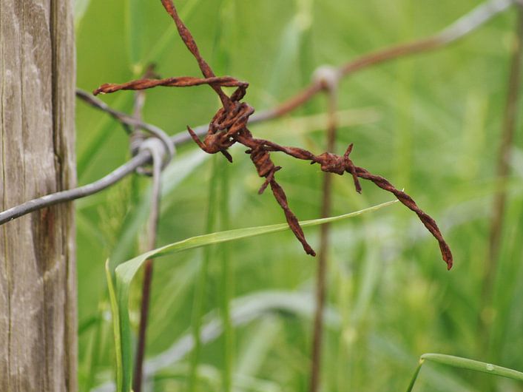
Query: How far off is the wire knot at pixel [339, 165] from whoever took this picture (cm)?
Result: 53.9 cm.
Query: Tell me how far it is between the wire knot at pixel [339, 165] and pixel [15, 15]. (in cm)
Result: 18.6 cm.
Query: Estimate the distance between the camera and pixel [1, 336]. (in cm)
Result: 56.1 cm.
Query: Is pixel [15, 15] nearer than 100 cm to the camera or not?
Result: Yes.
Query: Give me the range from the camera to pixel [42, 33]. (in cm)
Result: 55.4 cm.
Query: What distance separates pixel [1, 336] from pixel [23, 83] (cm)?
Result: 13.6 cm.
Query: Estimate the distance between the camera and pixel [23, 83]. (in cm)
Result: 55.1 cm.
